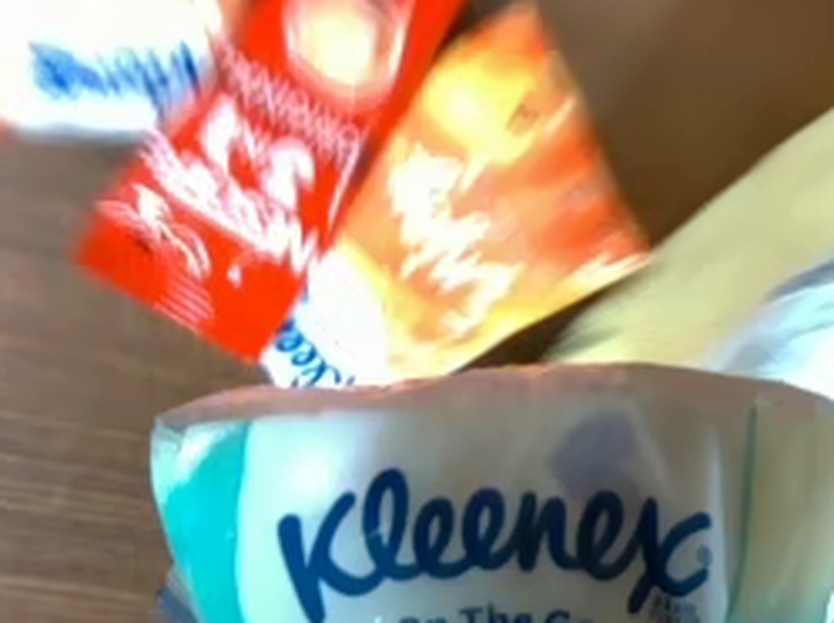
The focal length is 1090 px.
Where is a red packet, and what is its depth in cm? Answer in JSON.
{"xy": [212, 236], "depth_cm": 18.5}
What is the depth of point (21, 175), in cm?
20.0
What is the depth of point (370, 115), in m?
0.186
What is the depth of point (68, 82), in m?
0.166
